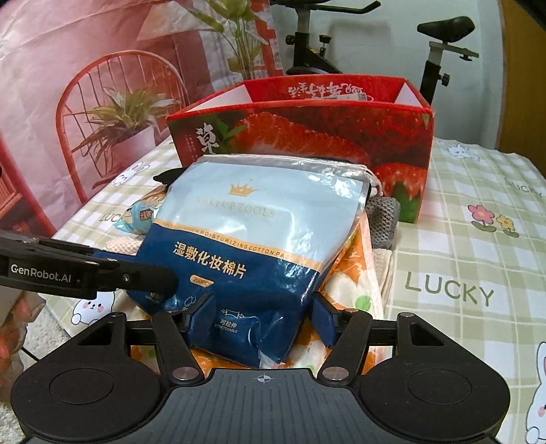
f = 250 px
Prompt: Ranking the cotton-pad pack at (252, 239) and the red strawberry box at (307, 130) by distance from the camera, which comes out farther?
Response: The red strawberry box

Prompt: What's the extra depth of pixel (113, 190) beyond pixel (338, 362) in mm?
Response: 420 mm

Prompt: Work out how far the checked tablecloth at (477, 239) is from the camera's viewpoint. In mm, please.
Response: 207 mm

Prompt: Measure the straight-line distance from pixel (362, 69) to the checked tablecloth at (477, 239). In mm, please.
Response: 1249 mm

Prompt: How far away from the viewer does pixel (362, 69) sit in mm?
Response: 1038 mm

